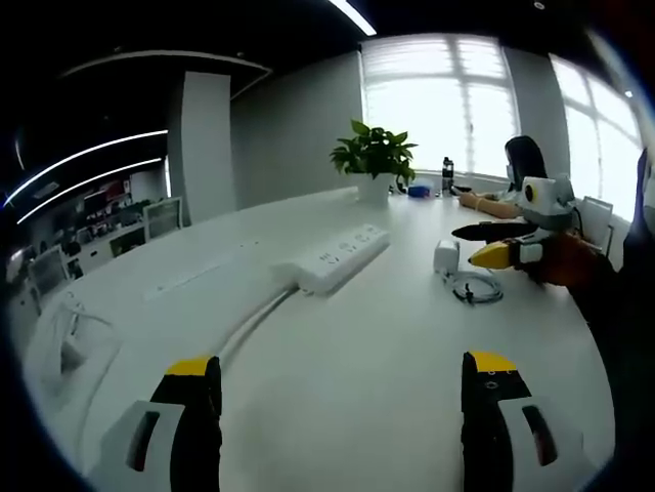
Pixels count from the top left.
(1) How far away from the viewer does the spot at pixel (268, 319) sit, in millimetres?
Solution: Its depth is about 211 millimetres.
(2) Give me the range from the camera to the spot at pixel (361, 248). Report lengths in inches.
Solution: 12.5 inches or so.
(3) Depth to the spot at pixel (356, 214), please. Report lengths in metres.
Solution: Approximately 0.652 metres.
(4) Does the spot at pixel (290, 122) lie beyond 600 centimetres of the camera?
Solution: Nope.
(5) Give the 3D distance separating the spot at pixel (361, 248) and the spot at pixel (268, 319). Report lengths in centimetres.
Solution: They're about 16.9 centimetres apart.
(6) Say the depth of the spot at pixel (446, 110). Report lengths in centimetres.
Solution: Depth: 164.2 centimetres.
